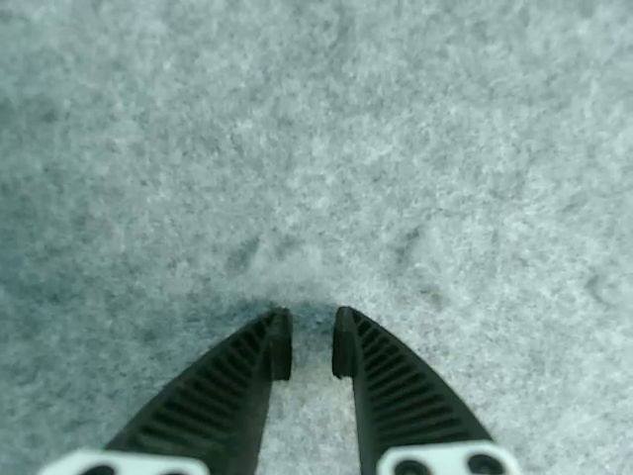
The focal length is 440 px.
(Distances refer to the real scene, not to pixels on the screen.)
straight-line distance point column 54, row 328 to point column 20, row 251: 0.021 m
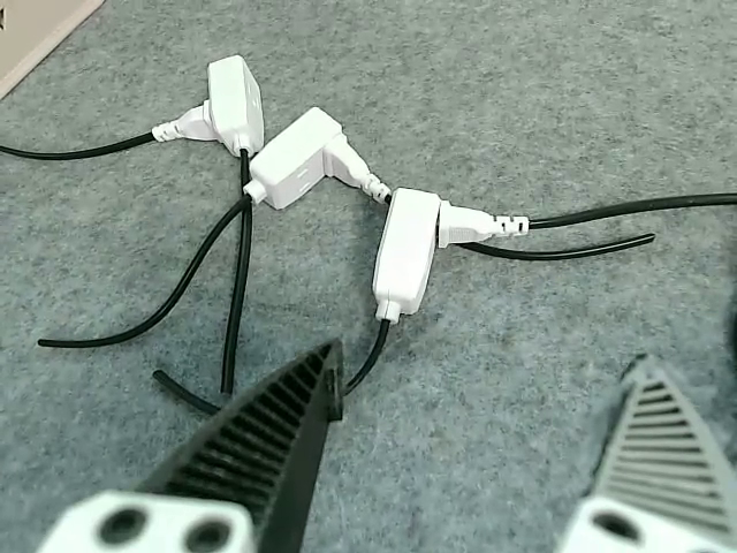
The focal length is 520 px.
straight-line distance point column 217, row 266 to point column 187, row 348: 0.042 m
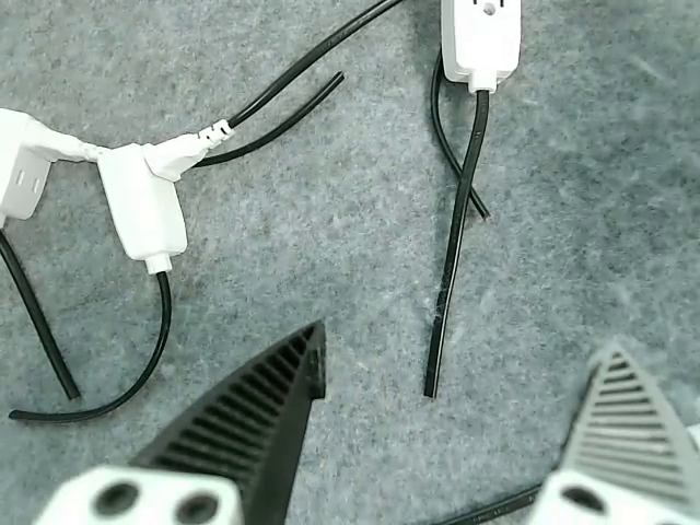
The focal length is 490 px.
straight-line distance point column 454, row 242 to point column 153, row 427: 0.154 m
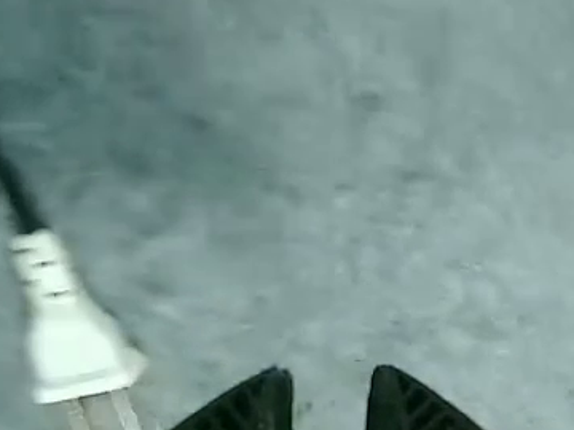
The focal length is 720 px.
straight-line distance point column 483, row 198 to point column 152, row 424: 0.100 m
